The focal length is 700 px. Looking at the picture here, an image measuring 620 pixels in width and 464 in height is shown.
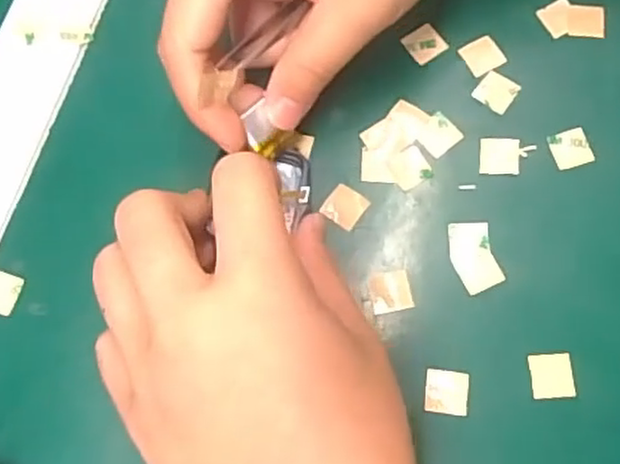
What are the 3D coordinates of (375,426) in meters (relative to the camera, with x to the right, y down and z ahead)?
(0.019, 0.055, 0.200)

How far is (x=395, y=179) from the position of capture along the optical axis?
0.28 meters

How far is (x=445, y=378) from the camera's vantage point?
25.9cm

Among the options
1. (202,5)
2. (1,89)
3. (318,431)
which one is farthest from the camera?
(1,89)

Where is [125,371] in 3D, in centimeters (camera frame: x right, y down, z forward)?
(-5.8, 4.4, 22.7)

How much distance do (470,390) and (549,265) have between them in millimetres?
57

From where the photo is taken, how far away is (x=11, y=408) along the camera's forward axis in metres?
0.27

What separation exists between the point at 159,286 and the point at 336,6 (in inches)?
4.39

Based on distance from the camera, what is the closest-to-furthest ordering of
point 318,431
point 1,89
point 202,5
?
point 318,431
point 202,5
point 1,89

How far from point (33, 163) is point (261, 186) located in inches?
5.08

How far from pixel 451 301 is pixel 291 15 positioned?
0.13 m

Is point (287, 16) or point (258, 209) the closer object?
point (258, 209)

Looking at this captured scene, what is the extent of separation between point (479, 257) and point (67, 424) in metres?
0.17

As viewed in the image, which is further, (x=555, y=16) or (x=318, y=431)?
(x=555, y=16)

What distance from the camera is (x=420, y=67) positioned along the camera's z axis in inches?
11.55

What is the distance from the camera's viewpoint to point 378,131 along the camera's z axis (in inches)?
11.30

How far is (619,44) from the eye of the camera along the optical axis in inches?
11.43

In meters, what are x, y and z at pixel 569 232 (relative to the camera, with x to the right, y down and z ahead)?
(0.102, 0.000, 0.270)

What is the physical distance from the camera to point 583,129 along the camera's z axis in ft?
0.92

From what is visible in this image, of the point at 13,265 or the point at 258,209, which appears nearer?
the point at 258,209

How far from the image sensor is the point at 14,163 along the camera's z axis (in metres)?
0.30

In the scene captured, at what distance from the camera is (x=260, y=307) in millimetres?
195

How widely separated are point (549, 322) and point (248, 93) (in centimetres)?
14.5
